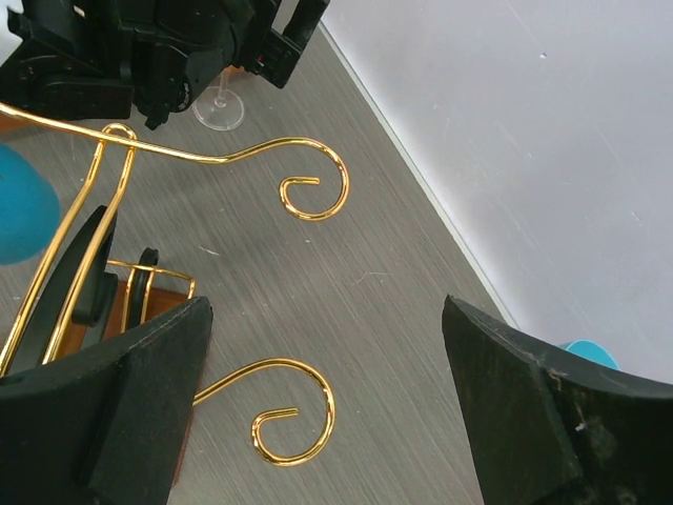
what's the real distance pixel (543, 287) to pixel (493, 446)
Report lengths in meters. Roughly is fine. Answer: Around 0.52 m.
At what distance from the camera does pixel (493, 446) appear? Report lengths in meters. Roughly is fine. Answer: It's about 0.10 m away.
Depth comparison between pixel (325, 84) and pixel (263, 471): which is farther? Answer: That's pixel (325, 84).
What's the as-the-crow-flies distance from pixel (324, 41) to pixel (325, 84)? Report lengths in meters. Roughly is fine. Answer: About 0.09 m, straight-line.
